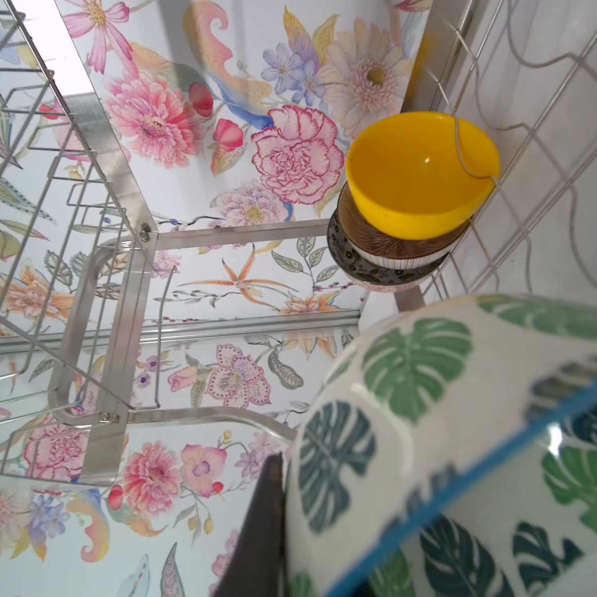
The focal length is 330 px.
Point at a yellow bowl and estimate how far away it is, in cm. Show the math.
Pixel: (416, 216)
Opposite edges: (352, 197), (496, 149)
Size in pixels = √((496 − 352)² + (197 − 149)²) = 152 px
Physical size ≈ 11.3 cm
Depth = focal length × physical size / size in pixels = 330 × 11.3 / 152 = 24.5 cm
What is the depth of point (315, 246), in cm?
62.5
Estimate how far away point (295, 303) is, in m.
0.782
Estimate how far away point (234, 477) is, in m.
0.694
